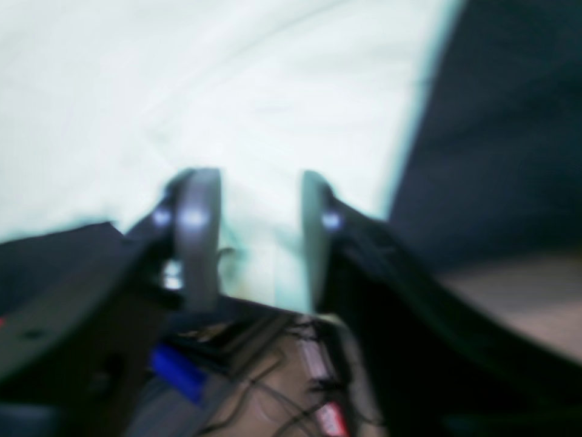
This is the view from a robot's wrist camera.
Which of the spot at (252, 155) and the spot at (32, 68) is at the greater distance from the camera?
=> I'd go with the spot at (32, 68).
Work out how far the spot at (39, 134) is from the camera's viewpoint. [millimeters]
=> 217 millimeters.
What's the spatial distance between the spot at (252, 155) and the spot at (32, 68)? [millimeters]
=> Roughly 183 millimeters in a straight line.
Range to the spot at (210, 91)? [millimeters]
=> Roughly 182 millimeters from the viewpoint.
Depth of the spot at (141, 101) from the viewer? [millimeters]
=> Around 194 millimeters.
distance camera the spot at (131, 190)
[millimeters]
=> 198 millimeters from the camera.
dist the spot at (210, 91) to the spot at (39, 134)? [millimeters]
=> That's roughly 137 millimeters.
